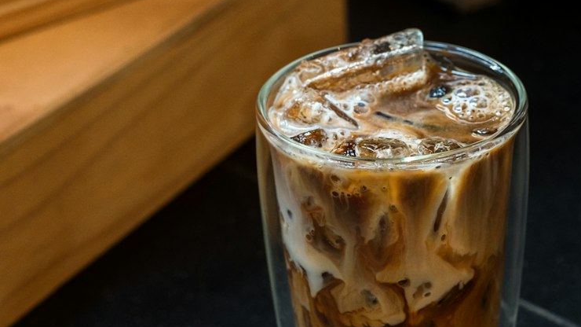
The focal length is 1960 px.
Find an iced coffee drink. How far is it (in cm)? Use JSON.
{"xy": [393, 240], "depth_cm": 59.2}
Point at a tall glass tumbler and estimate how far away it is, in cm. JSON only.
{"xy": [440, 288], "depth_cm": 60.6}
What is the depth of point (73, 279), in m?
0.772
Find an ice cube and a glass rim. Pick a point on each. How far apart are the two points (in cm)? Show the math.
Ice cube: pixel (367, 64), depth ≈ 63.1 cm
Glass rim: pixel (396, 159), depth ≈ 57.9 cm
Gap in the image plane ≈ 3.1 cm
Depth gap = 63.1 − 57.9 = 5.2 cm
Total distance = √(gap in the image plane² + depth gap²) = √(3.1² + 5.2²) = 6.1 cm
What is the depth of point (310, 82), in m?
0.627
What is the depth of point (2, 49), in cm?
76.9
